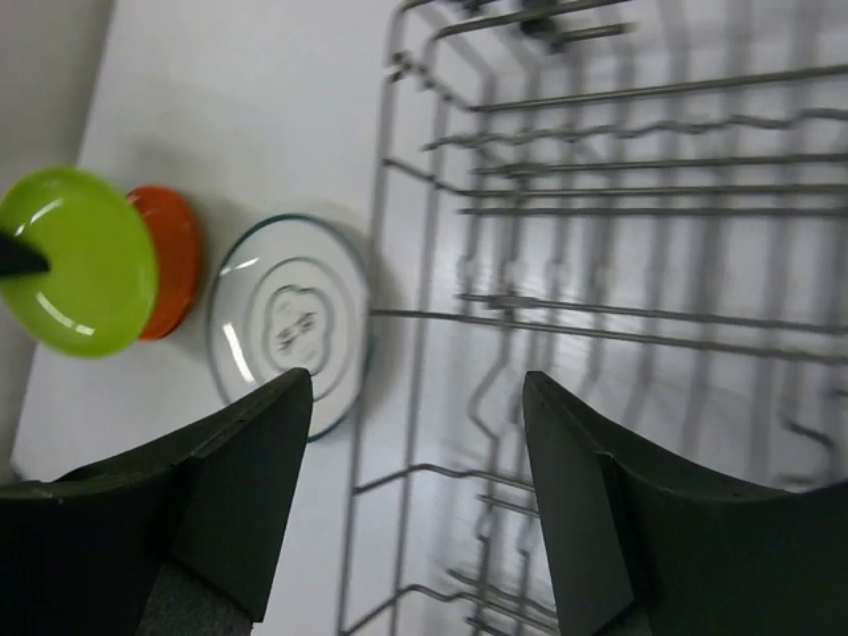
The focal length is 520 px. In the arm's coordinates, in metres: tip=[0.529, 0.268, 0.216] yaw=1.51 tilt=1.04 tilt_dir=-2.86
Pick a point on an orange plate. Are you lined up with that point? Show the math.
Orange plate: at (166, 212)
Where the gripper would land if it went straight down: (584, 368)
Error right in the picture ~ -0.373 m
Error up in the picture ~ 0.141 m
Picture right, in the arm's axes = (cos(yaw), sin(yaw)) = (cos(1.51), sin(1.51)) = (0.061, 0.998)
Picture up, in the arm's axes = (-sin(yaw), cos(yaw)) = (-0.998, 0.061)
Move = error right * picture right + error up * picture up = -0.373 * (0.061, 0.998) + 0.141 * (-0.998, 0.061) = (-0.163, -0.364) m
Target = tip + move = (0.529, 0.268) + (-0.163, -0.364) = (0.366, -0.096) m
Length of the move = sqrt((-0.163)**2 + (-0.364)**2) = 0.399 m
Lined up (within 0.02 m)? 0.399 >= 0.02, so no
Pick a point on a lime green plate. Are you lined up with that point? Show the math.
Lime green plate: at (86, 308)
Where the gripper would land if it went straight down: (584, 368)
Error right in the picture ~ -0.379 m
Error up in the picture ~ 0.047 m
Picture right, in the arm's axes = (cos(yaw), sin(yaw)) = (cos(1.51), sin(1.51)) = (0.061, 0.998)
Picture up, in the arm's axes = (-sin(yaw), cos(yaw)) = (-0.998, 0.061)
Move = error right * picture right + error up * picture up = -0.379 * (0.061, 0.998) + 0.047 * (-0.998, 0.061) = (-0.070, -0.375) m
Target = tip + move = (0.529, 0.268) + (-0.070, -0.375) = (0.459, -0.107) m
Length of the move = sqrt((-0.070)**2 + (-0.375)**2) = 0.381 m
Lined up (within 0.02 m)? 0.381 >= 0.02, so no
